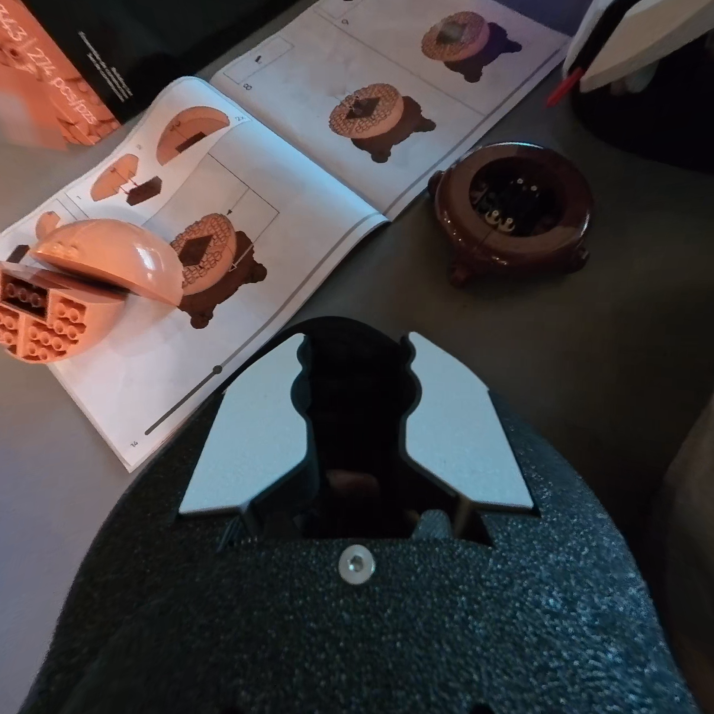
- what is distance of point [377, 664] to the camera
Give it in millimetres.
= 40
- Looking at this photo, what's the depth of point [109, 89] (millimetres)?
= 192
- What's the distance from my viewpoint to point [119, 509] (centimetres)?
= 6.3
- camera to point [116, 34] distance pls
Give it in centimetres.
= 17.8
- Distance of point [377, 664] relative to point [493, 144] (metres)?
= 0.209
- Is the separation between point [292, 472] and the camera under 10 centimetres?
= Yes
